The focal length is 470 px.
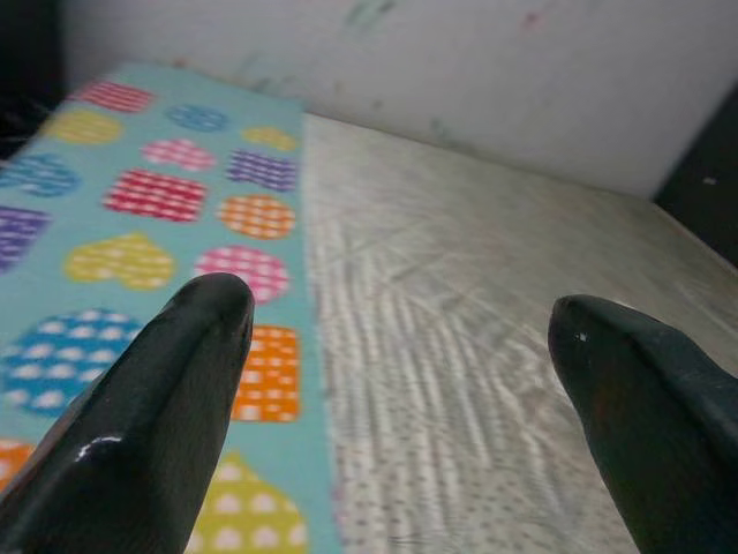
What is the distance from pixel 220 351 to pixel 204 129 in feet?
3.192

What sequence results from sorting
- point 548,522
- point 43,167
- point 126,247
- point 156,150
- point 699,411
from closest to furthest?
point 699,411
point 548,522
point 126,247
point 43,167
point 156,150

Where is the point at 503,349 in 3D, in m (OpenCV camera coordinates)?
(0.190, 0.108, 0.690)

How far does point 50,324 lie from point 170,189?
1.057 ft

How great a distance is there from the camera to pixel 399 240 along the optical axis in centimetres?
85.0

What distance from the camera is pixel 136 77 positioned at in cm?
103.8

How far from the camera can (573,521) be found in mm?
492

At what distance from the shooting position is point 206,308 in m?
0.082

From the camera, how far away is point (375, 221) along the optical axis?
882 mm

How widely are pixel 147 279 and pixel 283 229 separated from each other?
0.785 feet

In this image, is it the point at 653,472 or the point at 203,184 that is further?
the point at 203,184

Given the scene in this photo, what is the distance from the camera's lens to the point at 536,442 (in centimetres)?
56.4

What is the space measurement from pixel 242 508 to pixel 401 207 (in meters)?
0.678

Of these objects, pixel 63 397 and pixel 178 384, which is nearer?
pixel 178 384

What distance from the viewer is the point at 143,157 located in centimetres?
79.6

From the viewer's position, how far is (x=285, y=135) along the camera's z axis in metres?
1.054

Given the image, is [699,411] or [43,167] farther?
[43,167]

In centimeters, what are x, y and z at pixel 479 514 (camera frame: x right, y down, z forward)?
(10.4, 23.7, 46.6)

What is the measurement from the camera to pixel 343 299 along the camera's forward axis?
0.670 m

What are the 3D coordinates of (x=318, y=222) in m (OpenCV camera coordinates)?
(-0.096, -0.092, 0.816)

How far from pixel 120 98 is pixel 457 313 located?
0.785 m

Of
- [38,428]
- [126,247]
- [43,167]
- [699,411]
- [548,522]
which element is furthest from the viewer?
[43,167]

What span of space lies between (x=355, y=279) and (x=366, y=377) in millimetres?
191
